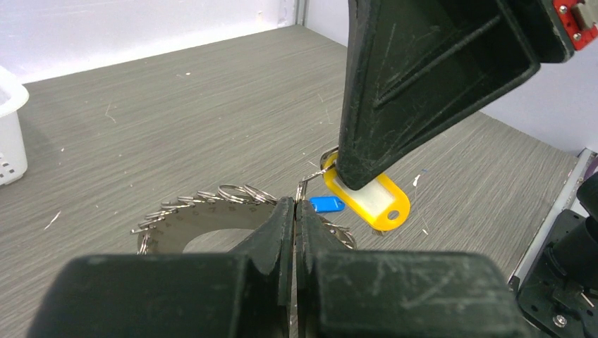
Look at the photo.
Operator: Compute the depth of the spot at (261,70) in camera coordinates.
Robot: 0.625 meters
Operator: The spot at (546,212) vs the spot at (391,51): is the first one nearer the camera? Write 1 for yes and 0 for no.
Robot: 0
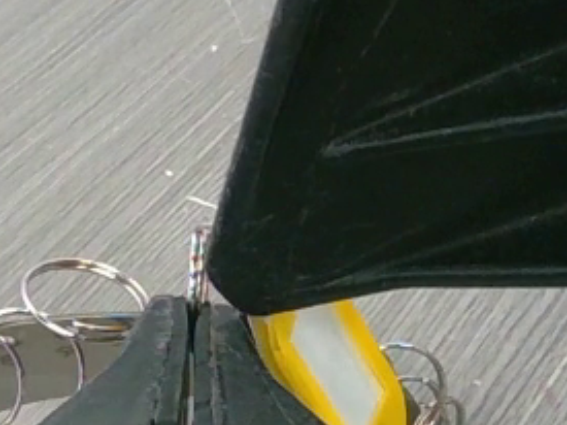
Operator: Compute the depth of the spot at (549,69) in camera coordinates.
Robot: 0.094 meters
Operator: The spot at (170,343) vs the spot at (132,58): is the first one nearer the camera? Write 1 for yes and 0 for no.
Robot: 1
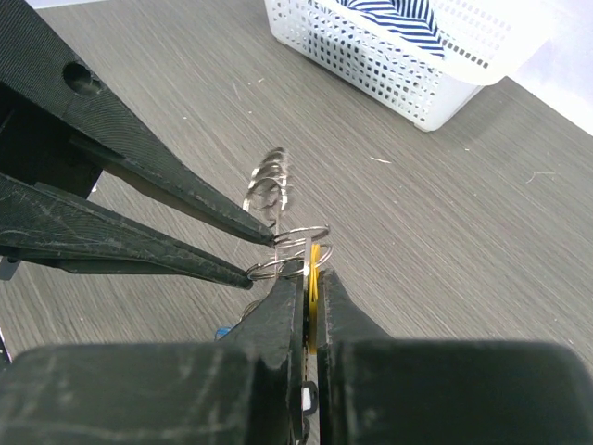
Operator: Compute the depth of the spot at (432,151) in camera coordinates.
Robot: 0.475 meters
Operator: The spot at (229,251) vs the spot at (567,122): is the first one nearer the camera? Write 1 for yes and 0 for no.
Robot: 1
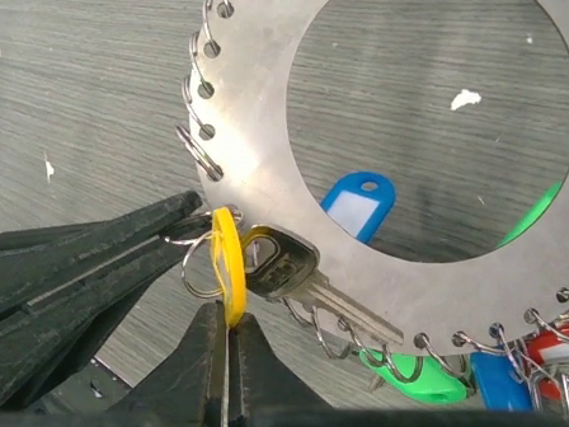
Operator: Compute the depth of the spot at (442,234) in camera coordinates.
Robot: 0.210 meters
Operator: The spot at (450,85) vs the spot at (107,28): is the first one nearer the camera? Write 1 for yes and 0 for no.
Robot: 1
